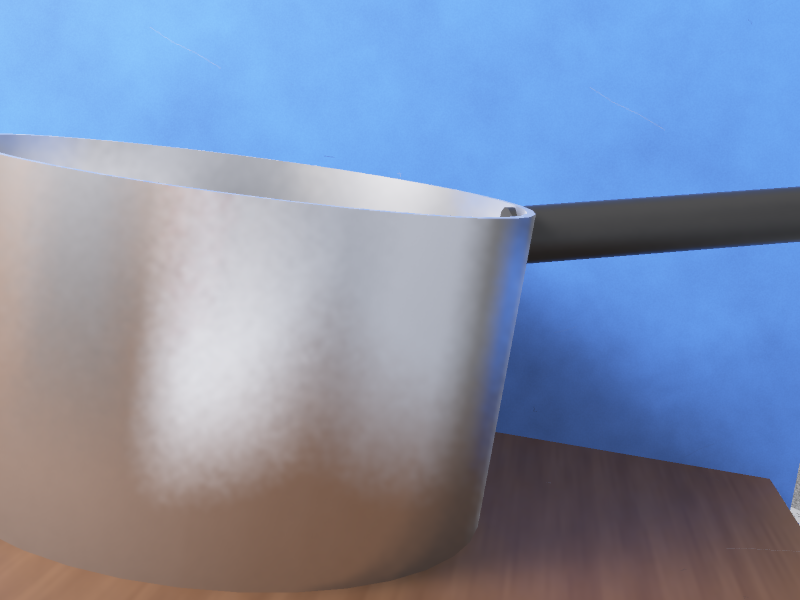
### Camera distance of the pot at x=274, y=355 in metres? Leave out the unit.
0.316

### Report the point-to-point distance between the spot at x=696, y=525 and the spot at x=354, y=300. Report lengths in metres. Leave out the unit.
0.202

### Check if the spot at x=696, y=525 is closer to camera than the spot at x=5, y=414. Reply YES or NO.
NO

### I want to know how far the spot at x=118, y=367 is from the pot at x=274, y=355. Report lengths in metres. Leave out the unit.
0.044

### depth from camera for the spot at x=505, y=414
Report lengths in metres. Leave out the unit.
0.540

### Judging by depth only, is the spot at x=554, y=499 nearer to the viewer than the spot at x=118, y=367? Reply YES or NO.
NO

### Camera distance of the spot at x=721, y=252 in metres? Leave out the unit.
0.516

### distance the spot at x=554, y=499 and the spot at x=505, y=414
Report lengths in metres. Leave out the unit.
0.091

